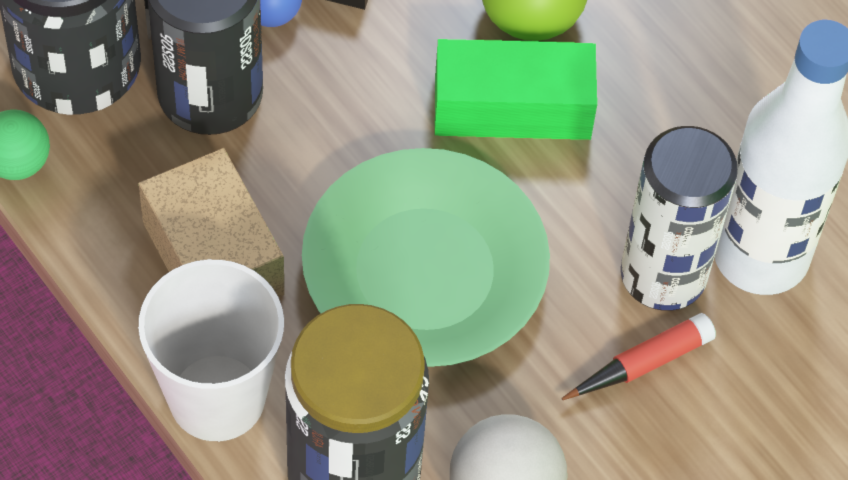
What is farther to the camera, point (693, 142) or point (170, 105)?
point (170, 105)

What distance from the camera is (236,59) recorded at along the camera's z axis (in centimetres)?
153.5

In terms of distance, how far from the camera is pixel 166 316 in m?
1.468

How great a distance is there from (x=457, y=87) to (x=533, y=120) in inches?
2.08

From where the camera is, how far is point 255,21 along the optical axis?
152.5cm

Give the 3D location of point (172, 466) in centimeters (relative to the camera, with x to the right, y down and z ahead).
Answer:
(-24.2, 21.8, 249.3)

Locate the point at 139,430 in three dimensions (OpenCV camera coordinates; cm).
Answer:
(-27.6, 18.5, 251.0)

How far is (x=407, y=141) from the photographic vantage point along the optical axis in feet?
5.270

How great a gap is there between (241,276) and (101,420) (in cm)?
109.1

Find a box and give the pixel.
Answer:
(209, 218)

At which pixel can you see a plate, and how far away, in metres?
[430, 249], 1.566 metres

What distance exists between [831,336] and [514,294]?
192 mm

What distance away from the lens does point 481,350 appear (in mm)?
1515

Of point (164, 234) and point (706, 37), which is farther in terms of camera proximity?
point (706, 37)

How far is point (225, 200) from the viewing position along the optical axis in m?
1.524

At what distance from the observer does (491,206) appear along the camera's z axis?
5.158ft

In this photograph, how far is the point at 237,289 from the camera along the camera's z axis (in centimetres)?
146.7

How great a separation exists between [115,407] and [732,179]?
46.80 inches

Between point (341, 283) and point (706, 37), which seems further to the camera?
point (706, 37)
